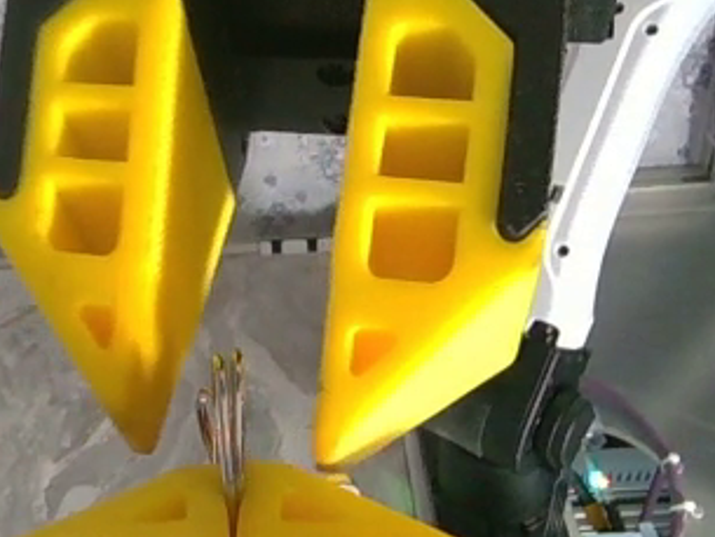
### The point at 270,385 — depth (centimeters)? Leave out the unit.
63.2

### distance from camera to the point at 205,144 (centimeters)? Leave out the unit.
14.5

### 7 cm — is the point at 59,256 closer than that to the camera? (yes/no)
No

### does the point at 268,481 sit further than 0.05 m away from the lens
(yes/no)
Yes

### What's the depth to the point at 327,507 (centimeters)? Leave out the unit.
8.2

